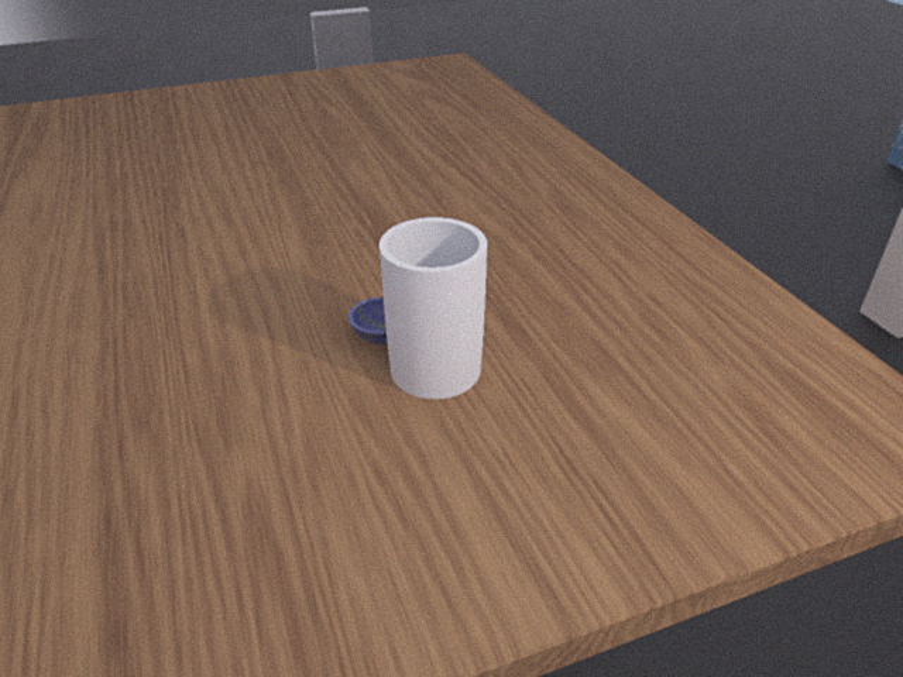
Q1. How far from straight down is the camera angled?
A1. 53°

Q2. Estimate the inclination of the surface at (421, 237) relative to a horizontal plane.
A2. 90°

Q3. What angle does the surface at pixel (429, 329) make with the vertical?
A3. 1°

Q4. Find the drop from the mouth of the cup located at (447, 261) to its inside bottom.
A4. 4in

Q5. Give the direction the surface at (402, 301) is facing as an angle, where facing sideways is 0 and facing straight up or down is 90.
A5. 0°

